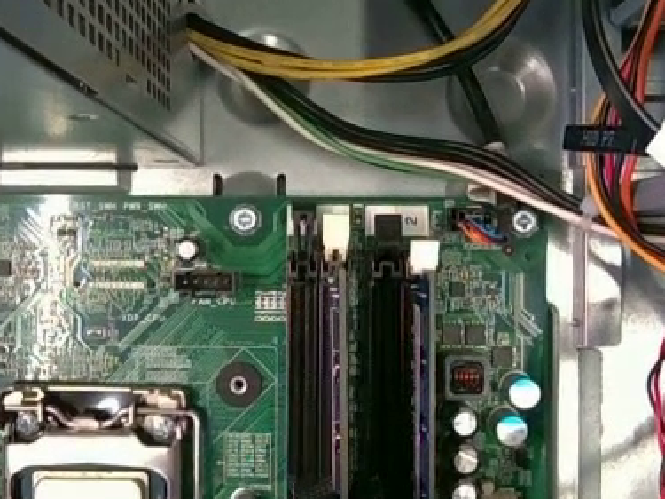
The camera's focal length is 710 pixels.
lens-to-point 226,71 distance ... 17.4 cm
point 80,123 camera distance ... 12.5 cm
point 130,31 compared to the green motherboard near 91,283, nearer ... point 130,31
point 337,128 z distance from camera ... 17.9 cm
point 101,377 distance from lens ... 18.3 cm
